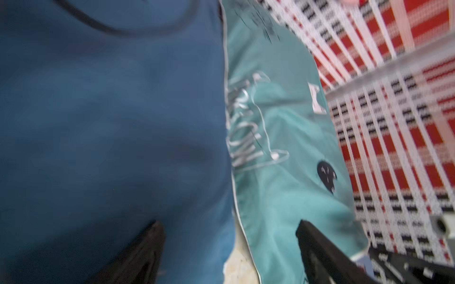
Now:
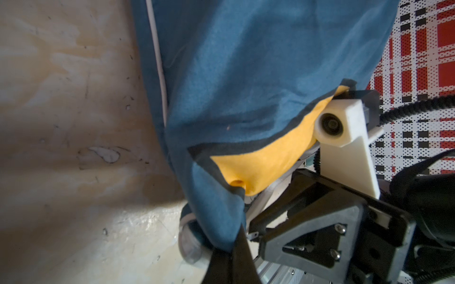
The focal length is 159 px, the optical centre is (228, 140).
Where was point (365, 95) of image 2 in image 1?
moved
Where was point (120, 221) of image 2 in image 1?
out of view
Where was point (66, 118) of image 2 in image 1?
out of view
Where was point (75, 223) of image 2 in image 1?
out of view
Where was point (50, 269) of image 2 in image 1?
out of view
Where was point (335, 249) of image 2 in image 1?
out of view
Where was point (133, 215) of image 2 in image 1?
out of view
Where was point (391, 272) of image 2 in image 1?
out of view
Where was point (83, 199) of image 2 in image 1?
out of view
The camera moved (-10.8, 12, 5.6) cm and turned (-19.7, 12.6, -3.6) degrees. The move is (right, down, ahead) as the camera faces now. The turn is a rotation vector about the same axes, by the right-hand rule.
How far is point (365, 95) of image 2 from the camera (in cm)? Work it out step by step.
Match in image 1: it moved, so can't triangulate
Estimated depth ~ 11.7 cm
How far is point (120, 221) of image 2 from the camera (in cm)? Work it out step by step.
Match in image 1: out of view, so can't triangulate
Estimated depth ~ 10.9 cm
